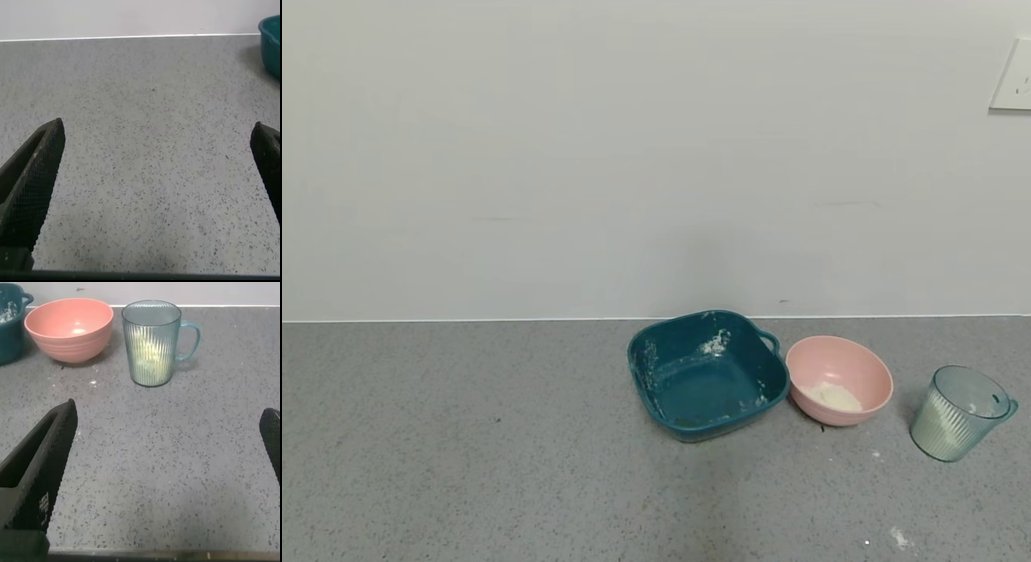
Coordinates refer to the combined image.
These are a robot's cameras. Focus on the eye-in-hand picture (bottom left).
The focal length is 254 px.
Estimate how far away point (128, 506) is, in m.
0.273
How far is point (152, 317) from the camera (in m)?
0.395
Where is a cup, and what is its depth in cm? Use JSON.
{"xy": [152, 342], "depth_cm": 34.8}
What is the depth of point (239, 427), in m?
0.350
